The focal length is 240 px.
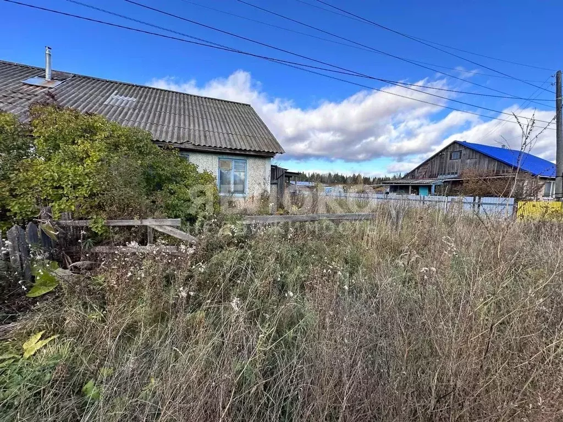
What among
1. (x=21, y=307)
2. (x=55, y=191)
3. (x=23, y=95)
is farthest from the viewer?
(x=23, y=95)

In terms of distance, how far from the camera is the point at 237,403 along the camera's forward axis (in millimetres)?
1503

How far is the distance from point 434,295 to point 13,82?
1529 centimetres

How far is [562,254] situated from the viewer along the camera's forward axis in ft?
9.78

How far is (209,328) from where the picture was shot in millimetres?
2076

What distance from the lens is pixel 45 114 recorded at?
4.42 m

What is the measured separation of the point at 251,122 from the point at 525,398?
13.3m

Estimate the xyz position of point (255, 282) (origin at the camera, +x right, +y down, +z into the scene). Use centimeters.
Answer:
(-30, 82, 274)

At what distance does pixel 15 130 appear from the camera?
3.93 meters

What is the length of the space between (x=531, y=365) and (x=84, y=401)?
2.98m

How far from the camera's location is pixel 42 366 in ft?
5.87

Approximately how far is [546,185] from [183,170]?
34.0m

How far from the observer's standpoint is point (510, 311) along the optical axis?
2158mm

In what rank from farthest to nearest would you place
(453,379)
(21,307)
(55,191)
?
(55,191), (21,307), (453,379)

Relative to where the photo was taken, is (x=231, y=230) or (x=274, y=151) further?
(x=274, y=151)

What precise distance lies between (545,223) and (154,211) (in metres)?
8.14

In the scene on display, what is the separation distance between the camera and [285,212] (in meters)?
8.54

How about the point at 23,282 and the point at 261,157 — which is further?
the point at 261,157

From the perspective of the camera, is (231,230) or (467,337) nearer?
(467,337)

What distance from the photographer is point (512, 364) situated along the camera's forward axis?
165 cm

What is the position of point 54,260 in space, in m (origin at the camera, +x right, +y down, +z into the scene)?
(-3.14, 0.69, 3.34)

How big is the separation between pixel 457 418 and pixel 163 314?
2.41 meters

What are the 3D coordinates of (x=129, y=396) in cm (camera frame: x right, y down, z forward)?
(-98, 120, 156)
